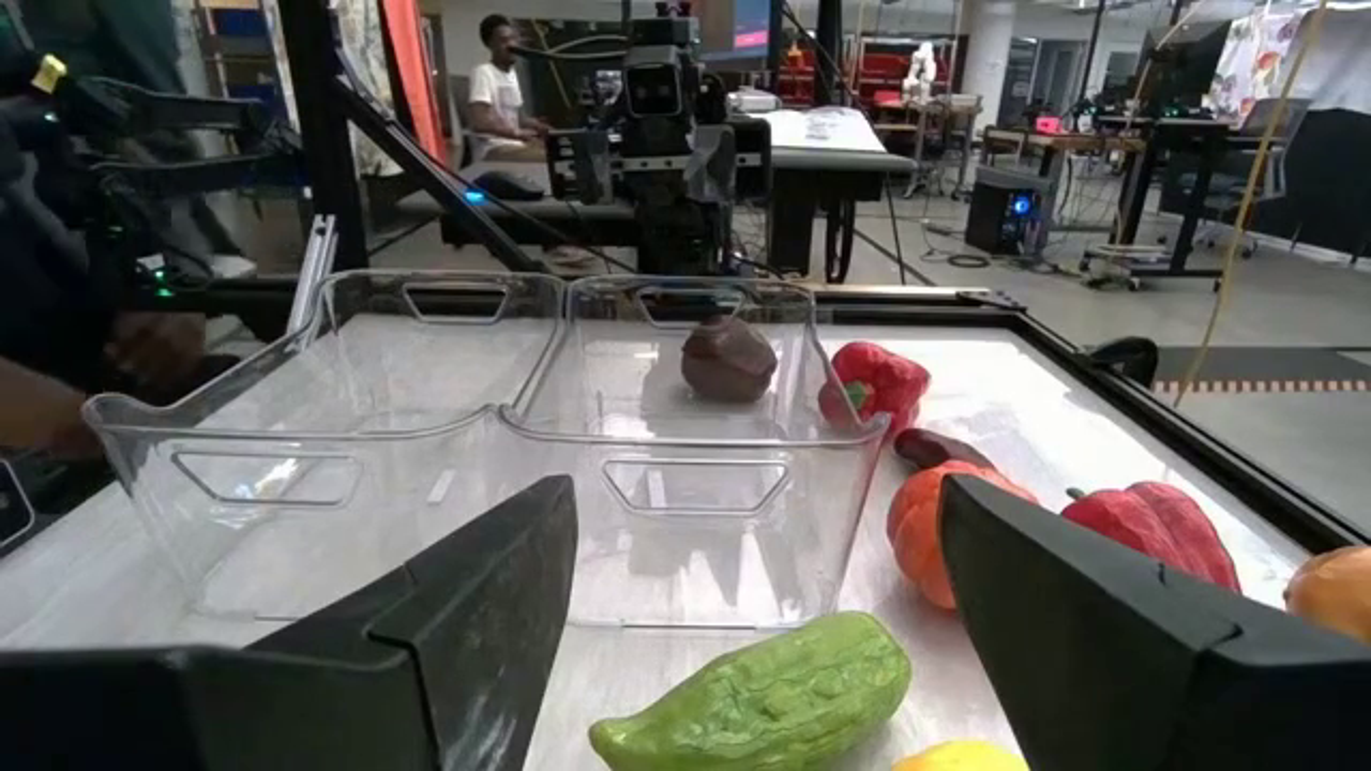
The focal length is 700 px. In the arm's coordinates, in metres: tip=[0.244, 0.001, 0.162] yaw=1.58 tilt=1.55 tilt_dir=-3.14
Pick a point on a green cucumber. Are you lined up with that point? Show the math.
Green cucumber: at (793, 697)
Spot straight below the gripper: below the picture
Error right in the picture ≈ 0.030 m
Error up in the picture ≈ 0.091 m
Picture right, in the arm's axes = (cos(yaw), sin(yaw)) = (cos(1.58), sin(1.58)) = (-0.009, 1.000)
Picture up, in the arm's axes = (-sin(yaw), cos(yaw)) = (-1.000, -0.009)
Move = error right × picture right + error up × picture up = 0.030 × (-0.009, 1.000) + 0.091 × (-1.000, -0.009) = (-0.091, 0.029) m
New position = tip + move = (0.244, 0.001) + (-0.091, 0.029) = (0.153, 0.030) m
Length of the move = √((-0.091)² + 0.029²) = 0.096 m
Lined up (within 0.02 m)? 0.096 ≥ 0.02, so no
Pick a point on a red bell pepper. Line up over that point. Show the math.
Red bell pepper: at (1149, 517)
Spot straight below the gripper: below the picture
Error right in the picture ≈ 0.205 m
Error up in the picture ≈ 0.181 m
Picture right, in the arm's axes = (cos(yaw), sin(yaw)) = (cos(1.58), sin(1.58)) = (-0.009, 1.000)
Picture up, in the arm's axes = (-sin(yaw), cos(yaw)) = (-1.000, -0.009)
Move = error right × picture right + error up × picture up = 0.205 × (-0.009, 1.000) + 0.181 × (-1.000, -0.009) = (-0.183, 0.203) m
New position = tip + move = (0.244, 0.001) + (-0.183, 0.203) = (0.061, 0.204) m
Length of the move = √((-0.183)² + 0.203²) = 0.273 m
Already lined up (within 0.02 m)? 0.273 ≥ 0.02, so no
